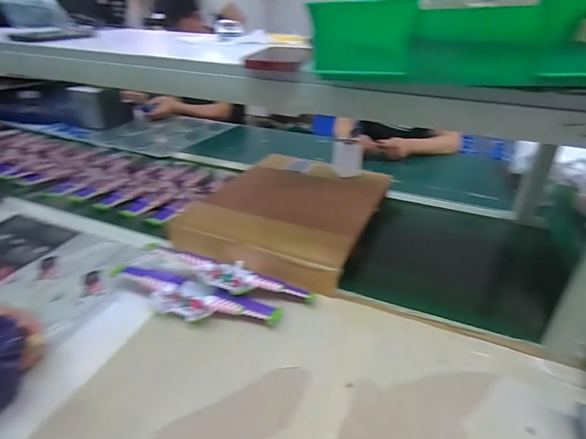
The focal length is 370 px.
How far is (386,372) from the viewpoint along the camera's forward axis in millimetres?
500

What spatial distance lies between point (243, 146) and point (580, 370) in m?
1.156

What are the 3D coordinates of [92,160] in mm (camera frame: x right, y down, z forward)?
(-580, -172, 1083)

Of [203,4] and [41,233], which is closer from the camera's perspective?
[41,233]

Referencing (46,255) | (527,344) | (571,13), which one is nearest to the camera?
(571,13)

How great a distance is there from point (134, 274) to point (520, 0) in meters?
0.615

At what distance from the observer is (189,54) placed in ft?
2.702

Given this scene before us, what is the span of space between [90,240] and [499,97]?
2.473 feet

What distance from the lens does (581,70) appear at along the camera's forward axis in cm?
33.7

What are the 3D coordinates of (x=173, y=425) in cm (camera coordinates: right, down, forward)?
(-14.3, 24.7, 44.4)

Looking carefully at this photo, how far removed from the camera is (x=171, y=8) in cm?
161.7

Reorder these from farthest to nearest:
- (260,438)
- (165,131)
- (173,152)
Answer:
(165,131) > (173,152) > (260,438)

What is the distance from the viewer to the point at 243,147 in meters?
1.363

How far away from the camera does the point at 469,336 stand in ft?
1.790

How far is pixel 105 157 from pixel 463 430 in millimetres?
1084

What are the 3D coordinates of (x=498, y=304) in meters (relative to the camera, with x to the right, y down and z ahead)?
(0.540, 0.223, 0.945)

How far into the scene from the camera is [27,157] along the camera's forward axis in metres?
1.109

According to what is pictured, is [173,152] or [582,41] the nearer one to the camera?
[582,41]

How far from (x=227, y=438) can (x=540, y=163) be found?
810 mm

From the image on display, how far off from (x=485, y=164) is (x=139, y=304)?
1.169 metres

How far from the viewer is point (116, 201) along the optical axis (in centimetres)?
88.7

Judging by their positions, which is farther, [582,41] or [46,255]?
[46,255]

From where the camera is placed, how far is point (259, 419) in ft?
1.498
